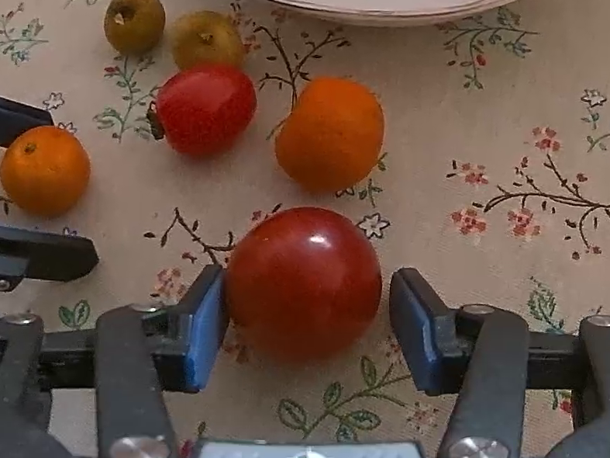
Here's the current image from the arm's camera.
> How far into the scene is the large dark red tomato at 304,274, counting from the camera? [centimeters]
12.3 cm
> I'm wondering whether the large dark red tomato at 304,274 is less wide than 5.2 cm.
yes
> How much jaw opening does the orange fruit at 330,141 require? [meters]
0.030 m
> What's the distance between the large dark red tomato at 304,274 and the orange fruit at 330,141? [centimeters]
5.7 cm
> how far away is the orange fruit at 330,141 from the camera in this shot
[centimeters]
17.2 cm
